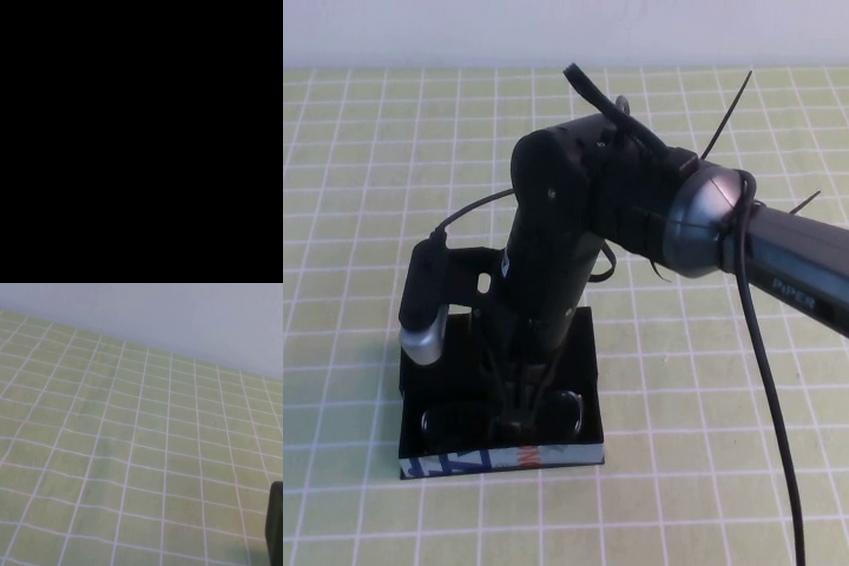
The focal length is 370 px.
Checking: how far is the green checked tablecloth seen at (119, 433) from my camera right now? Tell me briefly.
Close to 52.0 centimetres.
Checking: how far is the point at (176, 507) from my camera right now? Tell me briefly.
Close to 43.2 centimetres.
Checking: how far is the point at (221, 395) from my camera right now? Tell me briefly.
Close to 66.0 centimetres.
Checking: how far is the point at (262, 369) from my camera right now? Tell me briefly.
Close to 75.9 centimetres.
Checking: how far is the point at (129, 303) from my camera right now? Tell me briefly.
Close to 71.3 centimetres.
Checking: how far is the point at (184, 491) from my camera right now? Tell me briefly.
Close to 45.4 centimetres.
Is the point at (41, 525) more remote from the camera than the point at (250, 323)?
no
